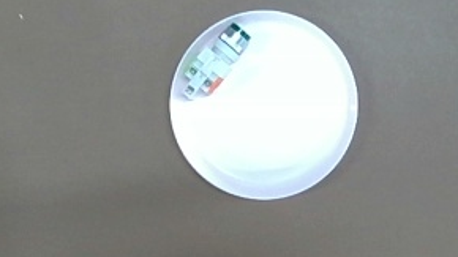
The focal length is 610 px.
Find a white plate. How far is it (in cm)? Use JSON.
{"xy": [264, 139], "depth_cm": 61.9}
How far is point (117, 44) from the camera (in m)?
0.611
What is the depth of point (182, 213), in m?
0.636
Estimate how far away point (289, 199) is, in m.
0.630
